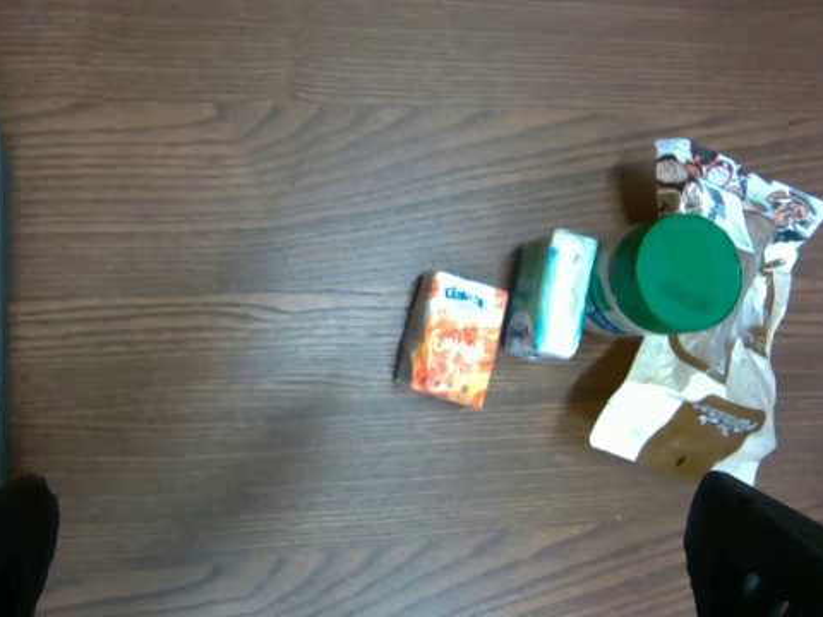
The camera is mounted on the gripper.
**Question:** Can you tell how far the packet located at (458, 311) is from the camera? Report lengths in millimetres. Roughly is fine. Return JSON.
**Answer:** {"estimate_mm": 337}

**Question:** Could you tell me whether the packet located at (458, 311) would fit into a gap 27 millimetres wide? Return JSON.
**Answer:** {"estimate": false}

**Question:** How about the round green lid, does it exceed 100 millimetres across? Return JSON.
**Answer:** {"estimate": false}

